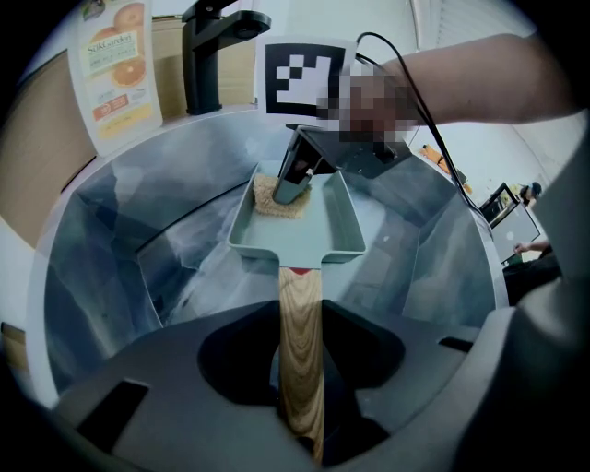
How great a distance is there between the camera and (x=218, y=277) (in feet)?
0.491

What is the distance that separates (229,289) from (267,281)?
1.80 inches

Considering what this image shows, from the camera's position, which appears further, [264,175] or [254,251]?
[264,175]

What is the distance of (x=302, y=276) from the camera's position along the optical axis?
0.389ft

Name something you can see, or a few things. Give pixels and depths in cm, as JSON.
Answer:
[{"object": "pan", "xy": [295, 238], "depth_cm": 19.7}, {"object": "scrubber", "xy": [266, 205], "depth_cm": 21.1}, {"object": "wooden handle", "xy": [300, 341], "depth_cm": 8.5}]

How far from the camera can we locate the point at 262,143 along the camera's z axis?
8.96 inches

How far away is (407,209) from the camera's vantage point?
242 millimetres

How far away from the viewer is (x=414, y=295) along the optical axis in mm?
146

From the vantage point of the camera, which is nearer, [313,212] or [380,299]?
[380,299]

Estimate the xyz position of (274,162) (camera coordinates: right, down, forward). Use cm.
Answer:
(-4.5, -14.0, 25.6)

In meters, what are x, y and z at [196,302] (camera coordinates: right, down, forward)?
(-0.113, 0.078, 0.127)

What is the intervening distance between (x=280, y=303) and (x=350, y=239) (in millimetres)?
133

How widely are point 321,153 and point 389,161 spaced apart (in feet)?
0.252

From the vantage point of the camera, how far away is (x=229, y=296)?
13.9 cm

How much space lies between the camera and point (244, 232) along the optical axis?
0.614ft

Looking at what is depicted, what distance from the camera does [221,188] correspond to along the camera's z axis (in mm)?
223

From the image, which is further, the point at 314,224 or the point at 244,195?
the point at 314,224

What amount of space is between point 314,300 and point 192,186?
22.6 centimetres
